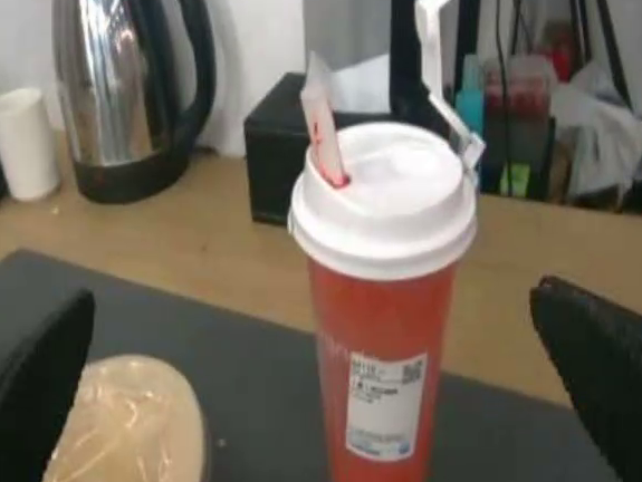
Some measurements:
(1) What is the distance between the point at (137, 333) and the point at (25, 397), measured point to point in meters?
Solution: 0.43 m
(2) Camera-to-point at (293, 391) range in meters?
Solution: 0.44 m
(3) What is the depth value of the point at (513, 280) in meters?
Solution: 0.54 m
(4) Roughly how much farther back than the point at (25, 397) is the point at (303, 291) in meters?
Solution: 0.44 m
(5) Is the point at (137, 333) more in the foreground than the point at (161, 240)? True or false?
Solution: True
